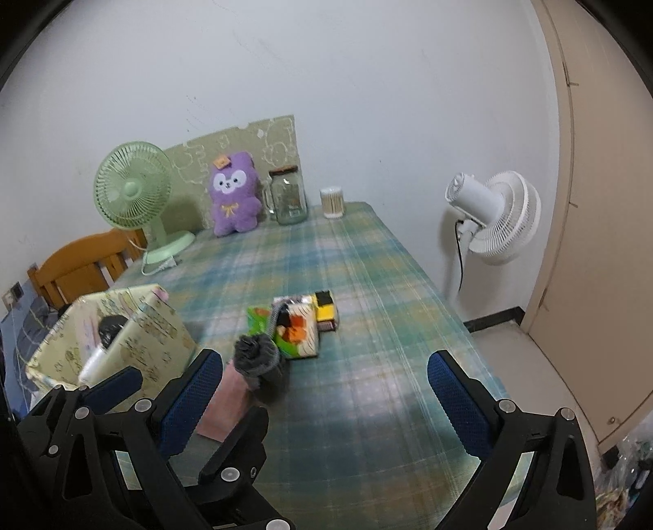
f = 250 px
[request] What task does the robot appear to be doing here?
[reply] It seems to be getting ready to handle or tidy the items on the table, though the exact task isn't clear.
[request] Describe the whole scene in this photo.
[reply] A table covered with a blue, green and yellow plaid cloth stands against a white wall, with various household items on it and two robot grippers reaching in from the bottom. A green fan, a purple plush toy and a glass jar sit toward the back, and a patterned fabric box is on the left. A white fan stands to the right of the table, near a beige door.
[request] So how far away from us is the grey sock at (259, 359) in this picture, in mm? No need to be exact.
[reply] The grey sock at (259, 359) sits about 195 mm away.
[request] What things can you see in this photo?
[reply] Two fans, purple plush toy, glass jar, container of cotton swabs, fabric box, rolled dark grey cloth item, pink cloth, colorful small items, wooden chair, plaid tablecloth, door, robot grippers.
